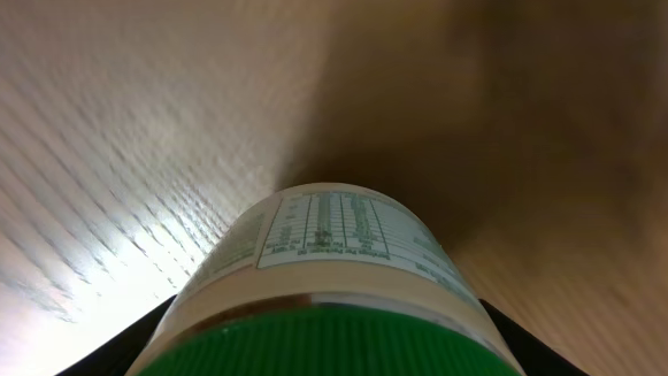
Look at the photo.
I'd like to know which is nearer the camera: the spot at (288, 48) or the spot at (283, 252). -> spot at (283, 252)
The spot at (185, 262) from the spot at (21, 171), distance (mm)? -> 65
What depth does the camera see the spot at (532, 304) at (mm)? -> 146
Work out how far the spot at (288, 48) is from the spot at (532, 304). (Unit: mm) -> 132
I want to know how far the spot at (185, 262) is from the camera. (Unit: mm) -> 139
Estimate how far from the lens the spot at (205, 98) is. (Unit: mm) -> 124
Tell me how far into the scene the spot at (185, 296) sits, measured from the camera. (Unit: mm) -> 67
